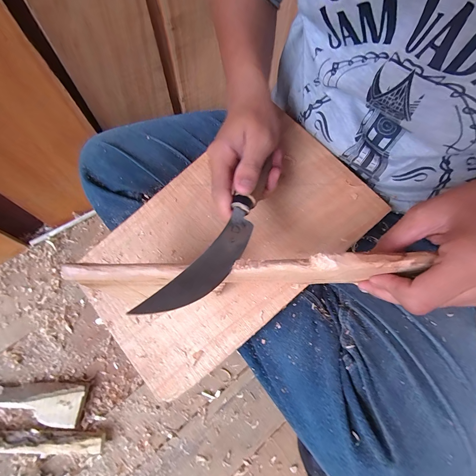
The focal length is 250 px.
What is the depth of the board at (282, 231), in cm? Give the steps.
Endpoints: (114, 341), (334, 155)
True span ≈ 33.3 cm
Apparent span = √((334 - 114)² + (341 - 155)²) = 288 px
Depth = focal length × true span / apparent span = 250 × 33.3 / 288 = 28.9 cm
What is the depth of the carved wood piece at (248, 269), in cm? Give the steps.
Endpoints: (64, 278), (431, 264)
True span ≈ 25.0 cm
Apparent span = √((431 - 64)² + (278 - 264)²) = 367 px
Depth = focal length × true span / apparent span = 250 × 25.0 / 367 = 17.0 cm
